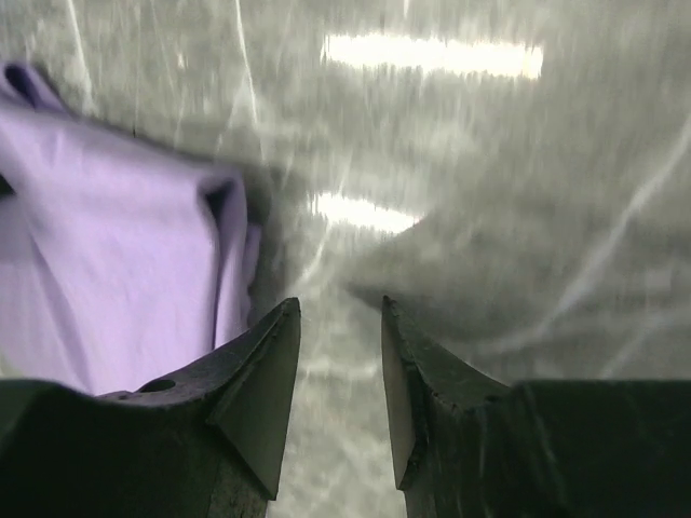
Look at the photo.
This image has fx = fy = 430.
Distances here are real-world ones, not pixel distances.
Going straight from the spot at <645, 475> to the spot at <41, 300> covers 0.318 m.
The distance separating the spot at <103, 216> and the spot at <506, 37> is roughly 0.178 m.
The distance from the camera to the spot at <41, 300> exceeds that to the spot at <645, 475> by 0.234 m.
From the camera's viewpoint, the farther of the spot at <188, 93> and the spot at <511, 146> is the spot at <188, 93>.
